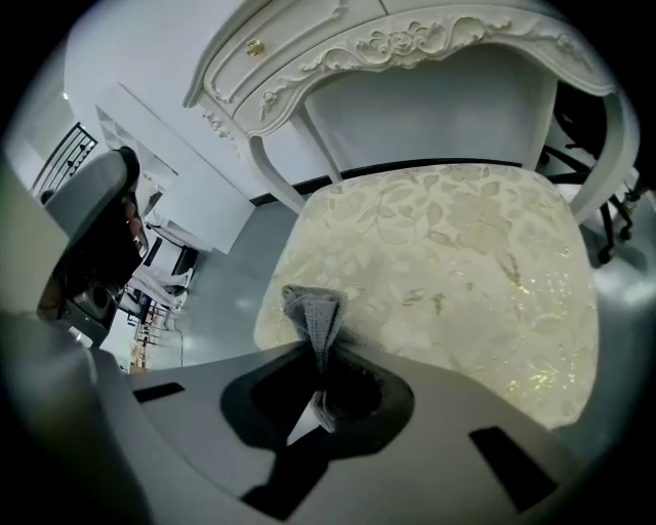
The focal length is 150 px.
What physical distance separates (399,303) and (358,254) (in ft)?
0.177

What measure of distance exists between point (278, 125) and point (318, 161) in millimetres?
625

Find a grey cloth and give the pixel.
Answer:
(318, 314)

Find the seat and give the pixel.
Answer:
(450, 256)

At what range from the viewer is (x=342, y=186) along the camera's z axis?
0.628 feet

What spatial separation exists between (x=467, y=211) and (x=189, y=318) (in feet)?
7.359

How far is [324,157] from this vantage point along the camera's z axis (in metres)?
0.666

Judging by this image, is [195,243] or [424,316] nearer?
[424,316]

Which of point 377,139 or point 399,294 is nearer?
point 399,294

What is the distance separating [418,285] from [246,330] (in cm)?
102.8

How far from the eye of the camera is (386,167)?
693 mm

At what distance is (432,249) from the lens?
0.340 ft

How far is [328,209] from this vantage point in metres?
0.182

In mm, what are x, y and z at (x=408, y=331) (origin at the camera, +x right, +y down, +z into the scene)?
(53, 44, 90)

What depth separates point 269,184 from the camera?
18.35 inches

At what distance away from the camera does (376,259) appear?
0.405 ft

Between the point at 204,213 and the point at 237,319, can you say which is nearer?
the point at 237,319

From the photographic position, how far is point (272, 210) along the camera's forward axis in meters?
1.235

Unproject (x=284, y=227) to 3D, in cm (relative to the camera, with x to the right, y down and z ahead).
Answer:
(-30.1, -26.4, 105.3)
